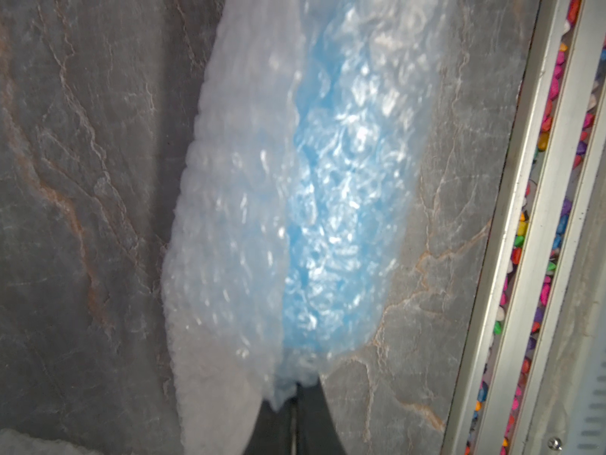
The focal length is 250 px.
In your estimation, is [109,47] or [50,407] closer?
[109,47]

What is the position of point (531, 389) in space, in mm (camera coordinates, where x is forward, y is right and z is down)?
(203, 170, 114)

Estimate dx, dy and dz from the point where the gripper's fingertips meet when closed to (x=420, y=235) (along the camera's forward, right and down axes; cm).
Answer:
(7.3, 8.1, -4.5)

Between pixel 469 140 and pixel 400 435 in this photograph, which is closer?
pixel 469 140

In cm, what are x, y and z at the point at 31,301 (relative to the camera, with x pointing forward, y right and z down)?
(14.1, -16.1, 4.1)

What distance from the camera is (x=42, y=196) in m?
0.13

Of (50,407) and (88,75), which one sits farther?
(50,407)

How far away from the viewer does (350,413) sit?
0.596 ft

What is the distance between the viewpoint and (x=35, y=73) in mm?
125

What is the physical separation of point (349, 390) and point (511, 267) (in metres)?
0.14

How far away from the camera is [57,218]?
0.447ft

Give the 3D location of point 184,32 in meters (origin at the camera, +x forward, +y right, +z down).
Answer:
(0.132, -0.064, -0.098)

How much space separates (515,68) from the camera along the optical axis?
16.1 cm

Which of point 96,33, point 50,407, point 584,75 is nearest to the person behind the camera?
point 96,33

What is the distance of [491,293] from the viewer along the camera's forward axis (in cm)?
18.6

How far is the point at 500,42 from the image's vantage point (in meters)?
0.16

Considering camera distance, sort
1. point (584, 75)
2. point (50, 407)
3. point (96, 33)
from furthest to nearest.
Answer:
point (584, 75), point (50, 407), point (96, 33)

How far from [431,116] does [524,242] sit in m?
0.11

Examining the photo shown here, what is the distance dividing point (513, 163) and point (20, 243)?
30.6 cm

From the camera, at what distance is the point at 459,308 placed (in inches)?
7.11

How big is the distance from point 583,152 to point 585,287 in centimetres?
8.7

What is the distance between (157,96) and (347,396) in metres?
0.21

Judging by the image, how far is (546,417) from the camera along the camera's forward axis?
0.675 feet

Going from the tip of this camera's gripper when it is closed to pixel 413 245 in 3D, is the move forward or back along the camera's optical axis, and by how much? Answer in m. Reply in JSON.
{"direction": "forward", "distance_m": 0.073}

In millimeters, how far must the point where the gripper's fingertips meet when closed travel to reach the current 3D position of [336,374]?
96

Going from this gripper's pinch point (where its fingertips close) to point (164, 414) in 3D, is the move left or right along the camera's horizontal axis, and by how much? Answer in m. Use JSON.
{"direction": "left", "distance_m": 0.085}

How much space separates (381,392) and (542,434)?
137 millimetres
